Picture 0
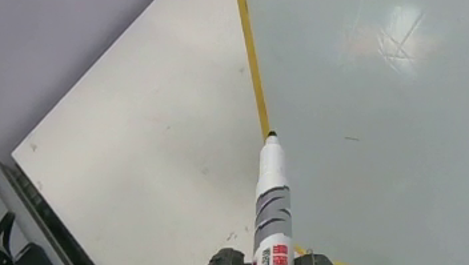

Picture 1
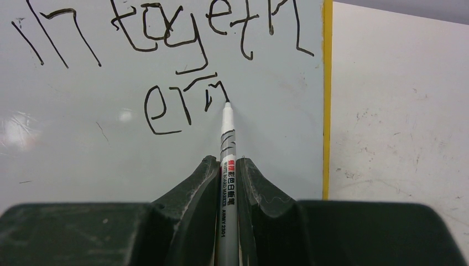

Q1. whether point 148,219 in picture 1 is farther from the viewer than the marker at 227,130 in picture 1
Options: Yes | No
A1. No

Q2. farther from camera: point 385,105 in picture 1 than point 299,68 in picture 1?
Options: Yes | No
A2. Yes

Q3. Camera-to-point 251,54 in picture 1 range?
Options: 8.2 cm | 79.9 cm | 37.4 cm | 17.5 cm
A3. 17.5 cm

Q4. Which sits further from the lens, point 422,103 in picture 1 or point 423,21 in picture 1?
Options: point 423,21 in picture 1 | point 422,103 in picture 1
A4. point 423,21 in picture 1

